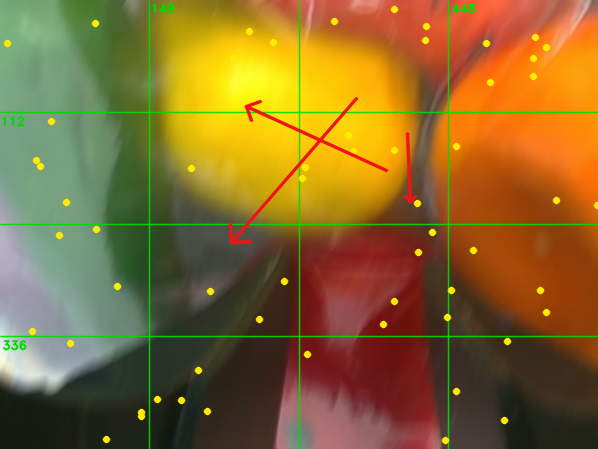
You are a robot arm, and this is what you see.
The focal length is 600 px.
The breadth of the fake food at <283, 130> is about 2.2 in.
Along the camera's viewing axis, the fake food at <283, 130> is 4.8 in out.
